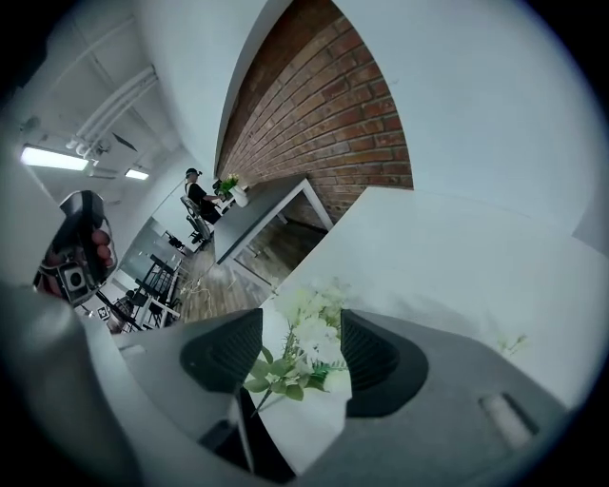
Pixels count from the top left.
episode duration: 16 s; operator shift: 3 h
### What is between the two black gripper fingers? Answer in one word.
Flowers

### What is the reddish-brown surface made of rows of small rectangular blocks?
It is a brick wall.

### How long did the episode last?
16 s

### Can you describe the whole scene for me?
A gripper with two black fingers is held over a white surface, with white flowers and green leaves between the fingers. Behind it is a room with a brick wall, a long table and a wooden-looking floor. A person in dark clothes and a cap sits at the far end of the table, and bright lights hang from the ceiling.

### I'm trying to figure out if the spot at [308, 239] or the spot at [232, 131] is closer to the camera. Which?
spot at [232, 131]

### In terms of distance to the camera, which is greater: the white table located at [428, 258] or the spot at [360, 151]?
spot at [360, 151]

